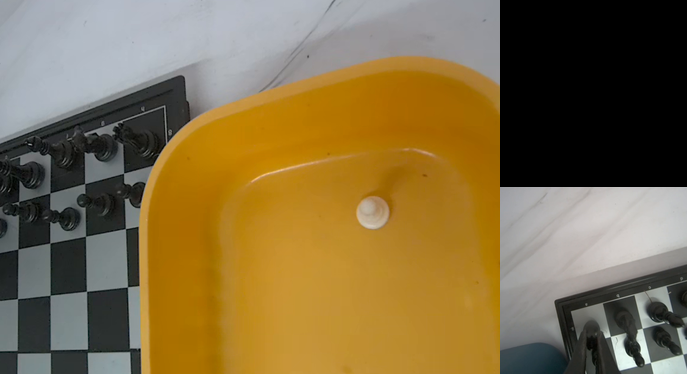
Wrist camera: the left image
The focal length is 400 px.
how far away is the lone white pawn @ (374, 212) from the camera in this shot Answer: Around 7.8 in
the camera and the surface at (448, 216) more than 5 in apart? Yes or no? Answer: Yes
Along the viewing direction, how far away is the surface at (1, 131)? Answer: Around 14.2 in
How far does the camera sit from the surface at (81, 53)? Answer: Around 13.0 in
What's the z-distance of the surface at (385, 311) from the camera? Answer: Around 7.9 in
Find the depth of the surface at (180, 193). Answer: Around 8.3 in
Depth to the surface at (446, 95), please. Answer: Around 6.3 in
